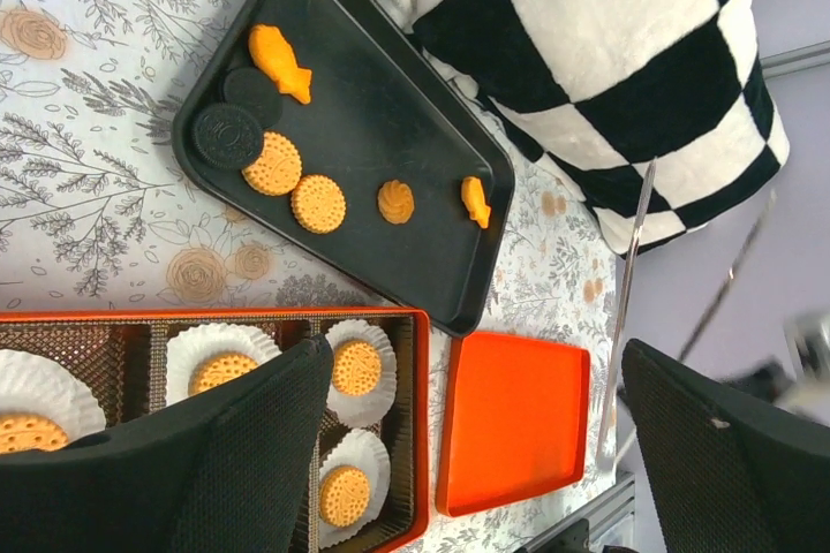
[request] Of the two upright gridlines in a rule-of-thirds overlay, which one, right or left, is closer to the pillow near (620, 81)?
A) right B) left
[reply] A) right
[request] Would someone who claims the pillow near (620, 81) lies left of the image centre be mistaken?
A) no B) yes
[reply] B) yes
